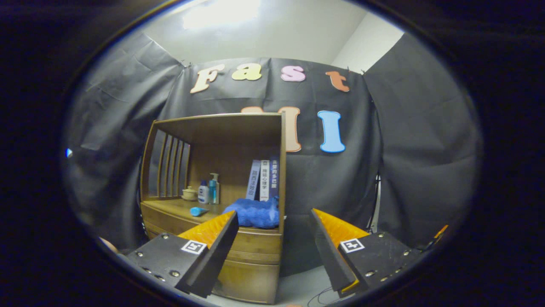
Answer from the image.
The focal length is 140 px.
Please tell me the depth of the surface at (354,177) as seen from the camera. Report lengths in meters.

0.733 meters.

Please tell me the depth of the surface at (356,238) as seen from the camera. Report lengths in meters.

0.075 meters.

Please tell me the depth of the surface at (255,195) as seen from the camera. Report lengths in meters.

0.545 meters.

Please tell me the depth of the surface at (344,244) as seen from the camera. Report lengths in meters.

0.066 meters.

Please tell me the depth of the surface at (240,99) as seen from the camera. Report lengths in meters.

0.812 meters.

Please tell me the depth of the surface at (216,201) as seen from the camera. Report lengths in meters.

0.647 meters.

